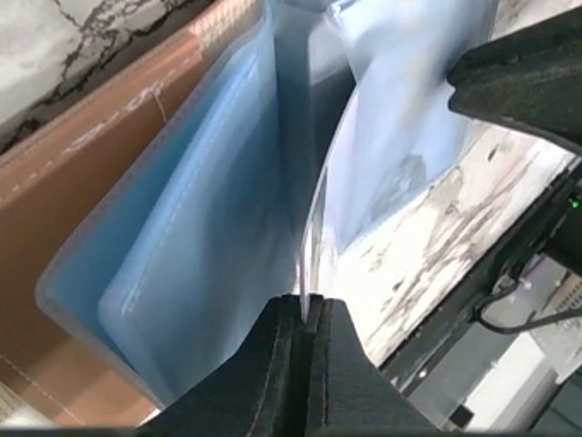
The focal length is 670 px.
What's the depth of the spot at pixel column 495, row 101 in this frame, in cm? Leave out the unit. 16.4
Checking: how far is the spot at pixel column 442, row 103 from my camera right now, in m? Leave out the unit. 0.178
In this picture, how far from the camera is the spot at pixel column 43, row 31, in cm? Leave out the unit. 9.8
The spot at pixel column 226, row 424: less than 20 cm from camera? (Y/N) Y
